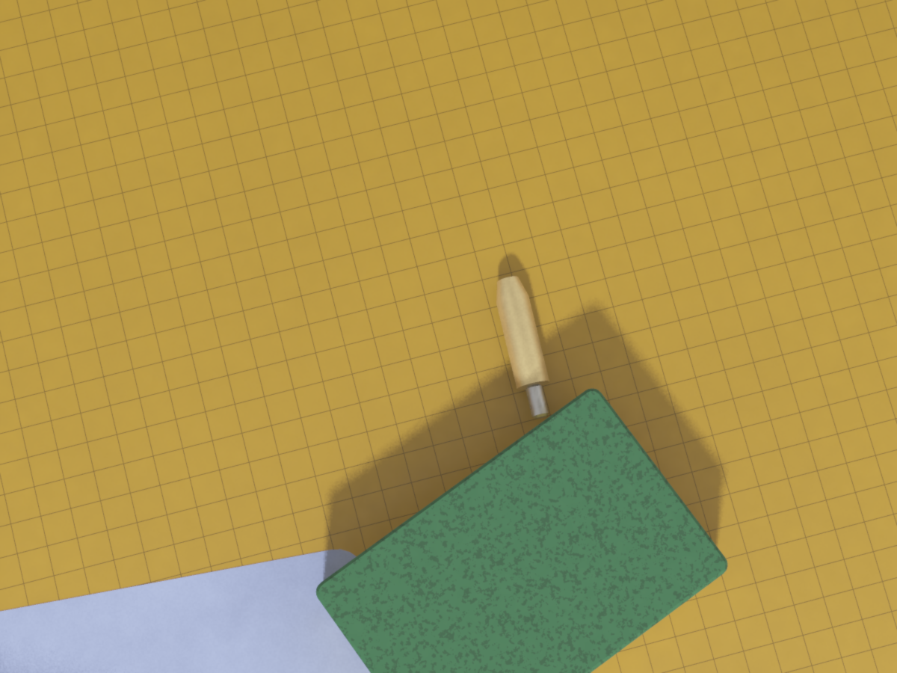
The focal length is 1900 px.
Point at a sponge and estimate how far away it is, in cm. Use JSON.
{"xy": [529, 558], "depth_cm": 59.0}
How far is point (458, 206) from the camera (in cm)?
64.5
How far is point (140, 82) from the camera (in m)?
0.653
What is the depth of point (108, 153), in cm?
64.8
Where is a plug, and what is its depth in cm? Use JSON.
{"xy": [522, 342], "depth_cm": 62.4}
